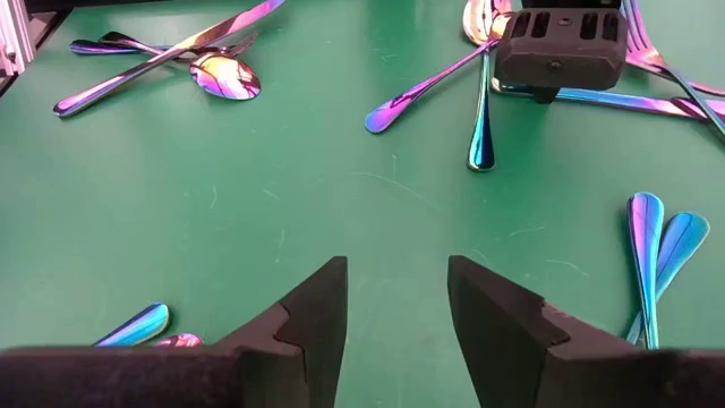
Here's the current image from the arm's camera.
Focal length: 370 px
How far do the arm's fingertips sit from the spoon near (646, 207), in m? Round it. Around 0.19 metres, I'd say.
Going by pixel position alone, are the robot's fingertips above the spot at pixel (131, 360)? Yes.
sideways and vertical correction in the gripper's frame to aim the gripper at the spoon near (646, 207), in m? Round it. It's 0.16 metres right and 0.02 metres down.
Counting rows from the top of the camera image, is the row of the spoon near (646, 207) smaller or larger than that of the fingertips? The row number is smaller for the spoon near (646, 207).
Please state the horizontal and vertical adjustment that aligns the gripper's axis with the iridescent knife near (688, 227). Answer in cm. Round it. You'd move 18 centimetres right and 3 centimetres down.
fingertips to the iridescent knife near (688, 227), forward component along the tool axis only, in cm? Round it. About 10 centimetres.
